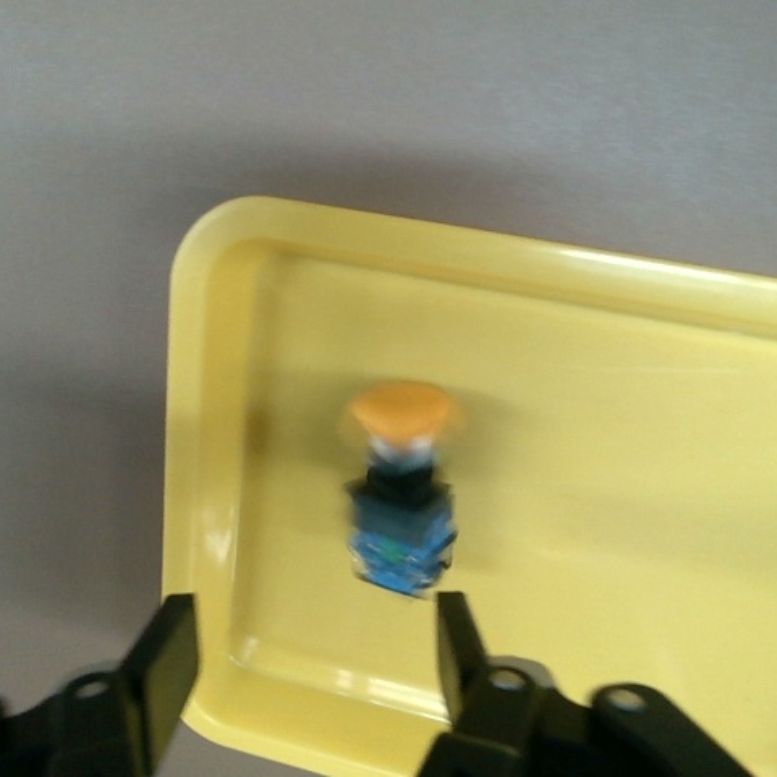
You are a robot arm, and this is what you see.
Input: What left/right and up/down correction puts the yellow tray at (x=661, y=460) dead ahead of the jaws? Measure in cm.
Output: right 13.1 cm / up 2.3 cm
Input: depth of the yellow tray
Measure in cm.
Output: around 24.5 cm
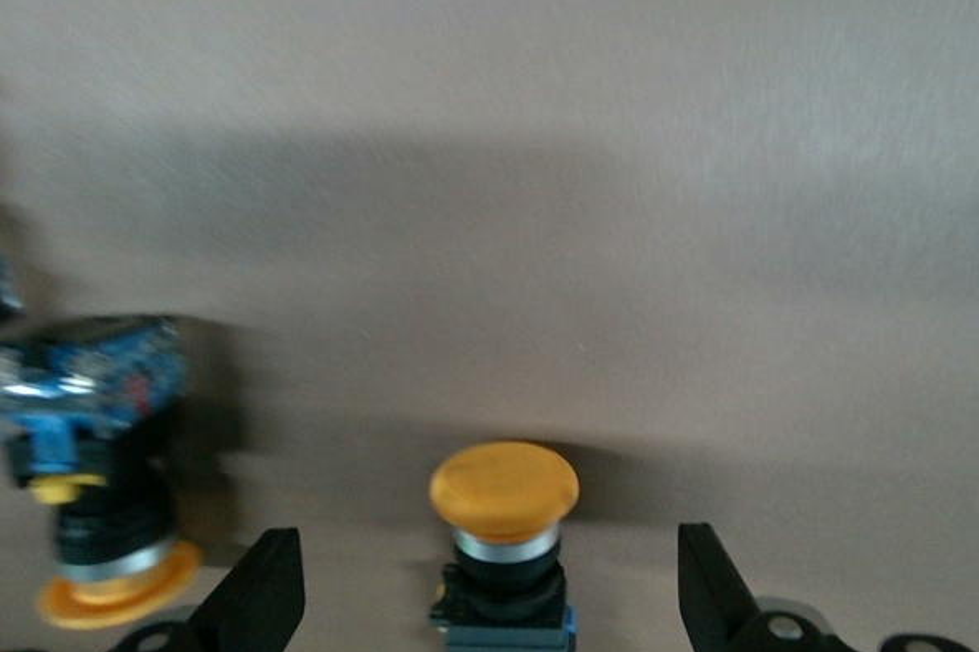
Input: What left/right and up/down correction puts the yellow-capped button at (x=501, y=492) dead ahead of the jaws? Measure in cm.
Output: right 0.3 cm / up 1.2 cm
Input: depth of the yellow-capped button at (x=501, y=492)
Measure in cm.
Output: around 16.1 cm
